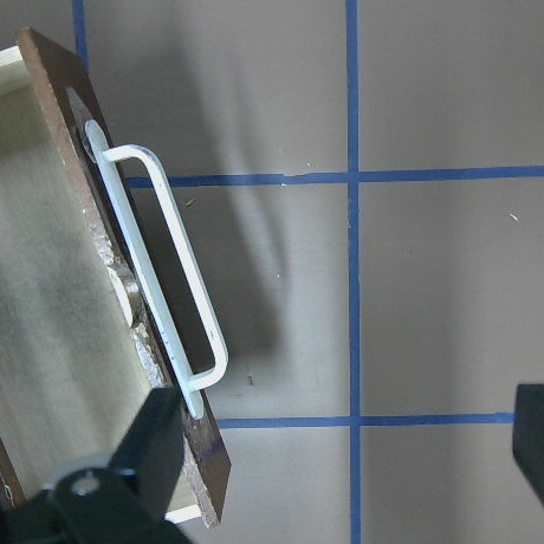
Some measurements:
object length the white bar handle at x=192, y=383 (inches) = 6.8
